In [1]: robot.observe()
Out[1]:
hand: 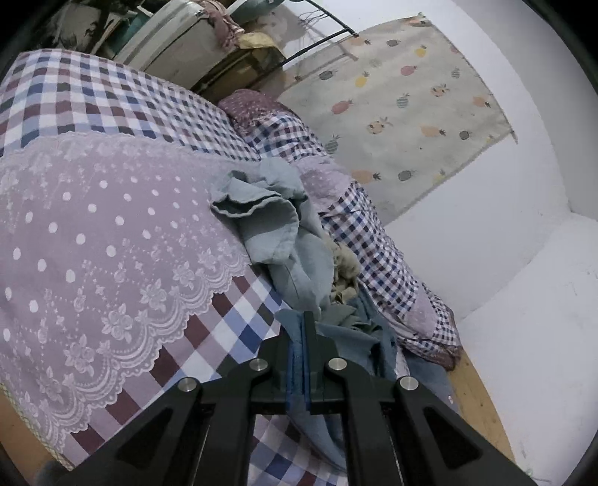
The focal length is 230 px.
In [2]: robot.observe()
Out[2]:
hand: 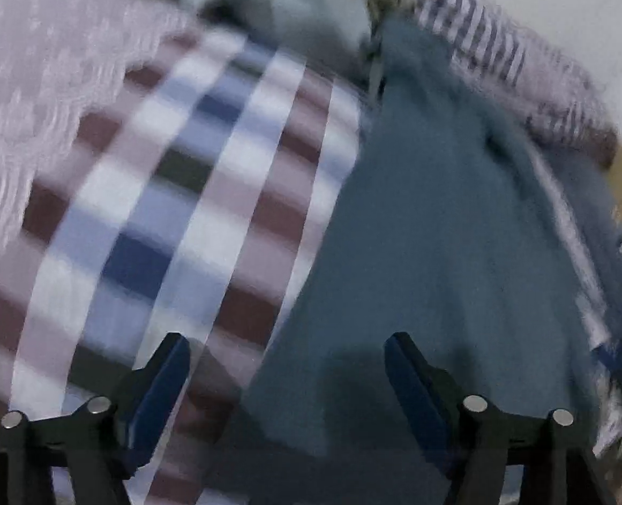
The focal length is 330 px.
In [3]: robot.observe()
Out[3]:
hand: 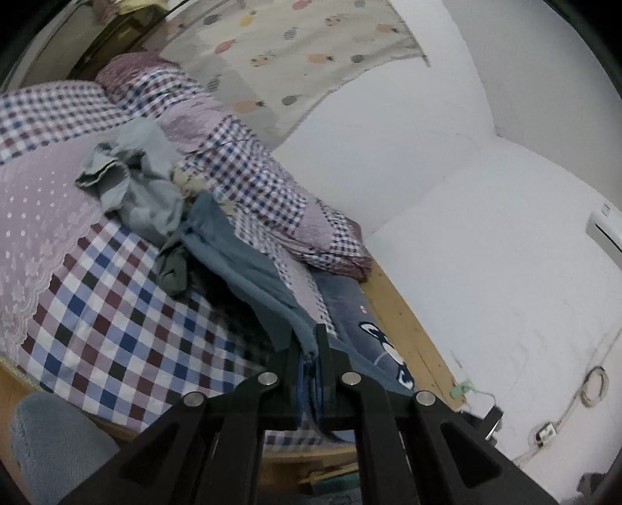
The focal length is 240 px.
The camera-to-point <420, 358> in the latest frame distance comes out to 1.14 metres.
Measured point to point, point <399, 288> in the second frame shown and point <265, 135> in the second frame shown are 0.11 metres apart.
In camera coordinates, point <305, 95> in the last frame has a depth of 1.21 metres.
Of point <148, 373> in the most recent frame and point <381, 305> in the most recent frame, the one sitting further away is point <381, 305> in the most recent frame.
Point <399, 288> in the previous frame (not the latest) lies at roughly 0.17 metres from the camera.
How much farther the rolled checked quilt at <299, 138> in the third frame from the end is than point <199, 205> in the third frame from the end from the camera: 0.59 metres.
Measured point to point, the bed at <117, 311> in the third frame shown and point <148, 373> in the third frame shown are 0.11 metres apart.
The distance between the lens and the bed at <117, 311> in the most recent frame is 0.27 metres.
